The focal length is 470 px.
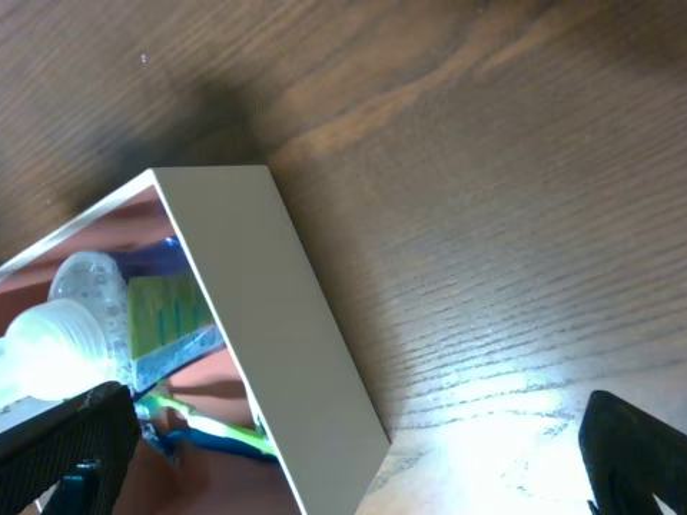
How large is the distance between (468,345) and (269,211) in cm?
13.4

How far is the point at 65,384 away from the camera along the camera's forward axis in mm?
199

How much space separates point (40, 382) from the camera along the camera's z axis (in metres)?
0.193

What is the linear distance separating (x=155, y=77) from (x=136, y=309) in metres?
0.167

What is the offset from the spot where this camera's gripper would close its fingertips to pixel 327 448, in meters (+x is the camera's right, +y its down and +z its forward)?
(-0.010, 0.060, 0.134)

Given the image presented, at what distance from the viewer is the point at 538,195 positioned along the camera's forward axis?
0.737 feet

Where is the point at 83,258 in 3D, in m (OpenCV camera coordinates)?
(-0.121, 0.000, 0.217)

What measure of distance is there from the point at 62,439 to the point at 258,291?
155 mm

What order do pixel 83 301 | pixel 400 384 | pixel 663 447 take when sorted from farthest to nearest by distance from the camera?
pixel 400 384, pixel 83 301, pixel 663 447

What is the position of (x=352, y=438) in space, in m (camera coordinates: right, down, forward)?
(0.005, 0.098, 0.252)

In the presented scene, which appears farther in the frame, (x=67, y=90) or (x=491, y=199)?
(x=67, y=90)

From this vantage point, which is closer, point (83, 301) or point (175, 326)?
point (83, 301)

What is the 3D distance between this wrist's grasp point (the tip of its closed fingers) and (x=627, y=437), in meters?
0.050

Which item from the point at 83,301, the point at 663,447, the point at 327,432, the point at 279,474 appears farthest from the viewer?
the point at 279,474

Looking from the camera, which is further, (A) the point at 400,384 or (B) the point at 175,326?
(A) the point at 400,384

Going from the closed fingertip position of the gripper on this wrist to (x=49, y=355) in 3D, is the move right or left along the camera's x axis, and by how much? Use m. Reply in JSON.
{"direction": "left", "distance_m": 0.123}

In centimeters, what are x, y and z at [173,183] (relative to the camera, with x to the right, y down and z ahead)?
(-7.5, -3.3, 20.6)

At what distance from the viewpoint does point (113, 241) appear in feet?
0.908

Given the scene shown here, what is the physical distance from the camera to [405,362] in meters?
0.270

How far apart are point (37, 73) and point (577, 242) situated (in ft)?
1.262

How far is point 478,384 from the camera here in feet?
0.835

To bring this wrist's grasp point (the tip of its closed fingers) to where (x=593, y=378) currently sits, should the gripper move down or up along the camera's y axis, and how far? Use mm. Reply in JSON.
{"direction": "down", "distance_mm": 26}

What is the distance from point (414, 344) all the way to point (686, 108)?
171 mm

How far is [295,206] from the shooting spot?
0.918ft

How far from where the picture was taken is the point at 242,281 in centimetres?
22.2

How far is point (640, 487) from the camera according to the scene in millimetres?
77

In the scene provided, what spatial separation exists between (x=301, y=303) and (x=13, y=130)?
0.952 feet
